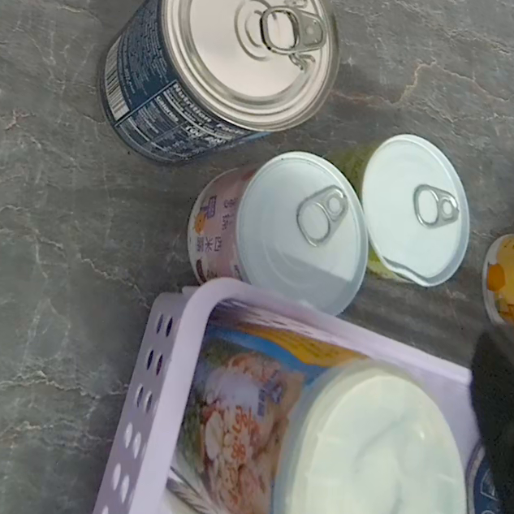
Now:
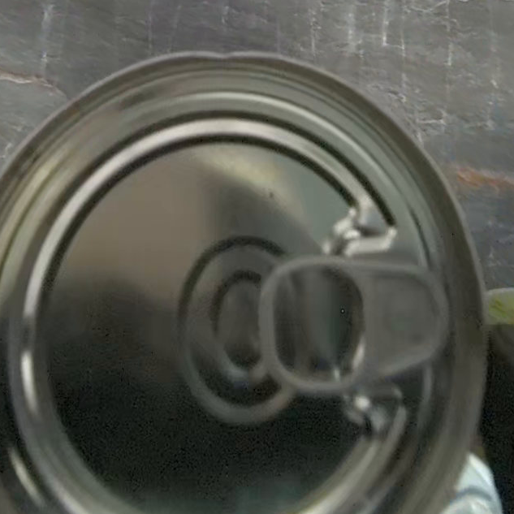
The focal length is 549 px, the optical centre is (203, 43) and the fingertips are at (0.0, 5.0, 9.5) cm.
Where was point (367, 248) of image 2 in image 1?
[298, 8]
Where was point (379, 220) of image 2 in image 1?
out of view
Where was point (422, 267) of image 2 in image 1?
[316, 15]
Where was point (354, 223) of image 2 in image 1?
out of view
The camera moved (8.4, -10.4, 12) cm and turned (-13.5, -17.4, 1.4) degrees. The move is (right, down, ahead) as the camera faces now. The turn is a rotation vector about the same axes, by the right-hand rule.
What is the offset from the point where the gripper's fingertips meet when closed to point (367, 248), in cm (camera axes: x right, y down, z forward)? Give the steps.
In image 1: (298, 8)
Lens distortion: small
Corrected for the turn = (298, 8) rotated by (13.5, 17.4, -1.4) degrees = (493, -144)
Shift in y = -144 - 248 = -392 px
Pixels from centre = -144 - 43 = -187 px
Depth = (focal length * move down - pixels from centre * move ahead) / shift = (549 * (-10.4) - (-187) * 12) / (-392) = (-5709.6 - (-2244)) / (-392) = -3465.6 / (-392) = 8.8 cm
Right of the camera ~ 2.6 cm
Down from the camera ~ 3.1 cm
Offset = (right, down, depth) - fingertips = (2.6, 3.1, 8.8) - (0.0, 5.0, 9.5) = (2.6, -1.9, -0.7) cm
Between the fingers? no
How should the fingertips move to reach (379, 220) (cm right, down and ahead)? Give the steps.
In image 1: out of view, so can't triangulate
Depth ~ 9.1 cm
Right of the camera ~ 2.9 cm
Down from the camera ~ 2.7 cm
Offset = (right, down, depth) - fingertips = (2.9, 2.7, 9.1) - (0.0, 5.0, 9.5) = (2.9, -2.3, -0.4) cm
Between the fingers? no
